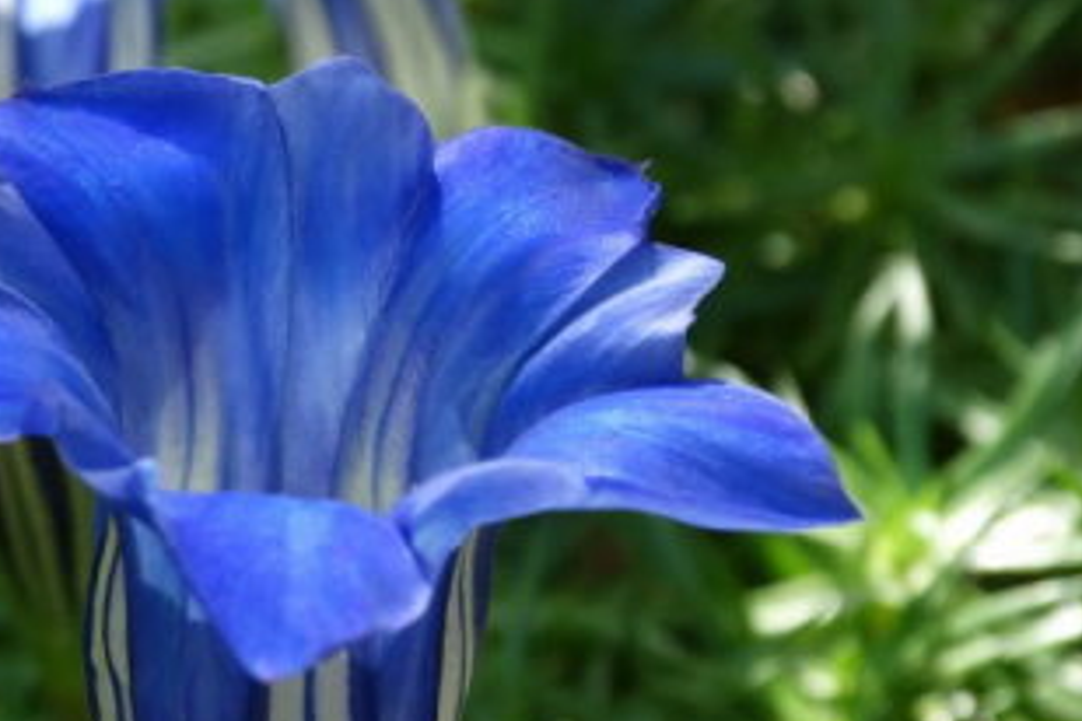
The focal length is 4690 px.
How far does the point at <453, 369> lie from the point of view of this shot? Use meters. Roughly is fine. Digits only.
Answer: 0.20
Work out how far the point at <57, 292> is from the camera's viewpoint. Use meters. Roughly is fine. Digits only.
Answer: 0.19
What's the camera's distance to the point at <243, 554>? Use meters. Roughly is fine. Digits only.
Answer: 0.18
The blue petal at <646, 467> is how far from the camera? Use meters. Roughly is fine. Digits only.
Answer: 0.18
